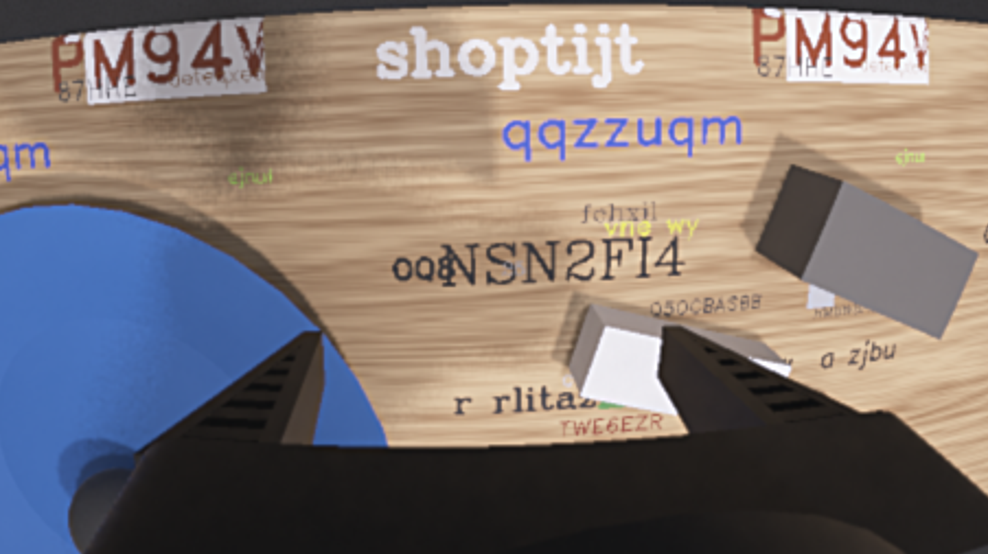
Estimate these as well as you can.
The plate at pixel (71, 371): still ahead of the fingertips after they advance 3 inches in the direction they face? yes
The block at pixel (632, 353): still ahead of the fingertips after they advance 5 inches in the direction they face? no
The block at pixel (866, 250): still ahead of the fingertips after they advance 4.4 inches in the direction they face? no
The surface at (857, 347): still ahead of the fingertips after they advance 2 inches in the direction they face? yes
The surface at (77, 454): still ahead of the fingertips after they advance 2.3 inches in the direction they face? yes
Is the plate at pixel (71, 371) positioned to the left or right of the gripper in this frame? left
